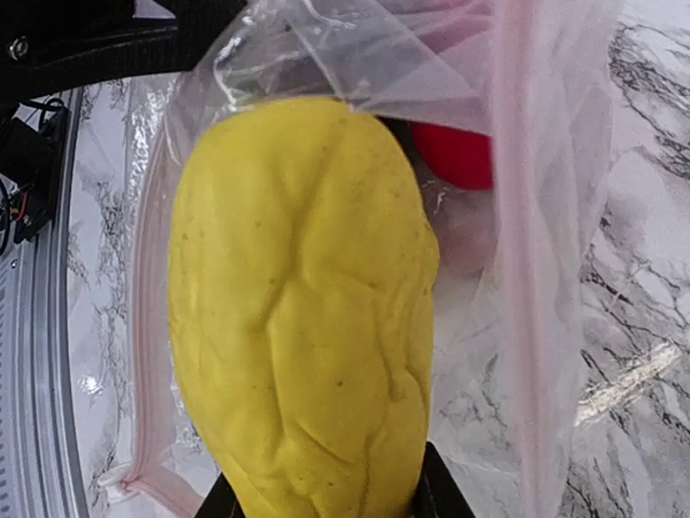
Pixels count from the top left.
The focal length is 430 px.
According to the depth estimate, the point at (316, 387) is 0.05m from the camera.
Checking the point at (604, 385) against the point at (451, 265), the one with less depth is the point at (604, 385).
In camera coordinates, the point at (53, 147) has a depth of 0.40m.
